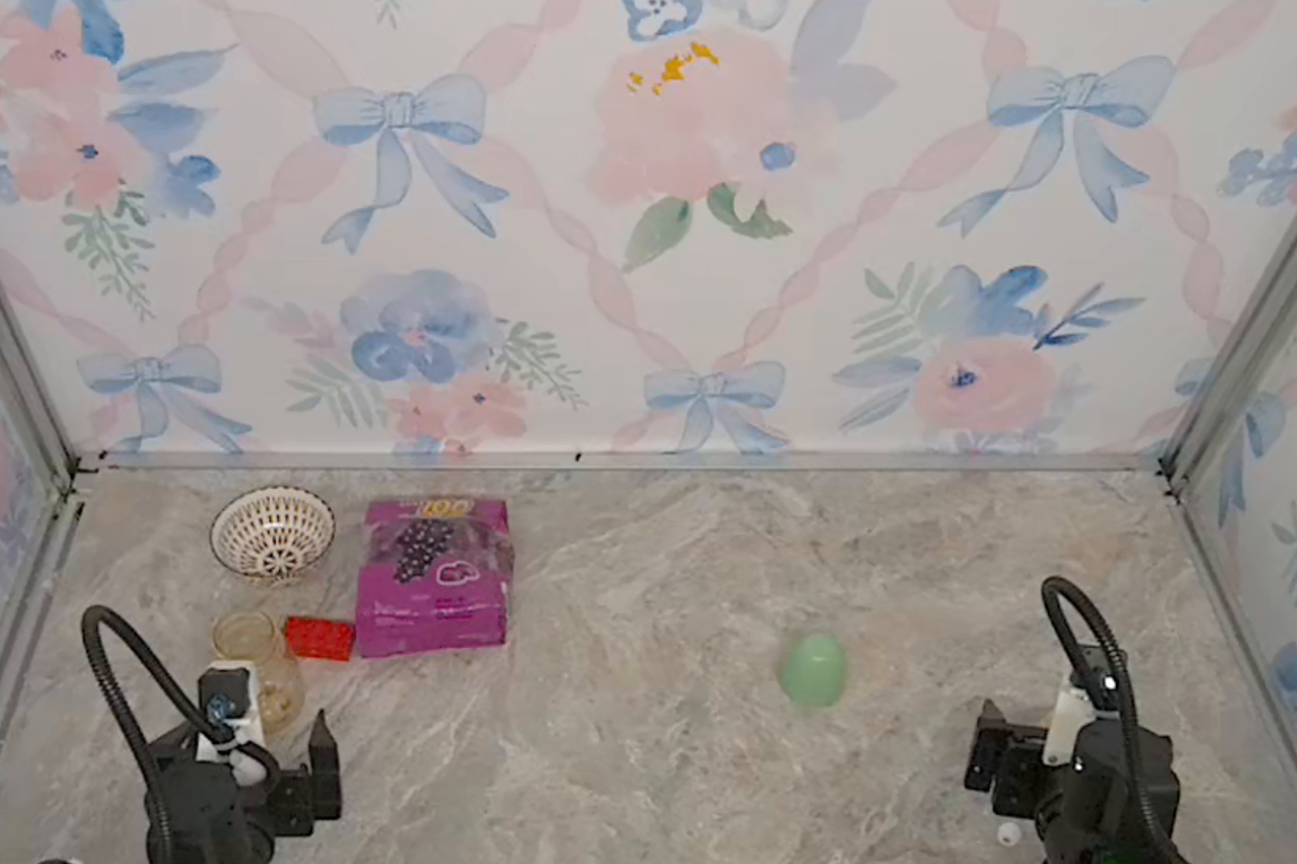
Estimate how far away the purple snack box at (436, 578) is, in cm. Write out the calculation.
Endpoints: (356, 578), (517, 578)
Real span ≈ 14.6 cm
Apparent span = 517 − 356 = 161 px
Focal length ≈ 1180 px
Depth = focal length × real span / apparent span = 1180 × 14.6 / 161 = 107.0 cm
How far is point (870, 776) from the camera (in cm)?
100.9
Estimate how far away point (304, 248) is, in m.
1.078
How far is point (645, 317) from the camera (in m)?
1.140
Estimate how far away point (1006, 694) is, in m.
1.060
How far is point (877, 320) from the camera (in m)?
1.149
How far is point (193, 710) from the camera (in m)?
0.784
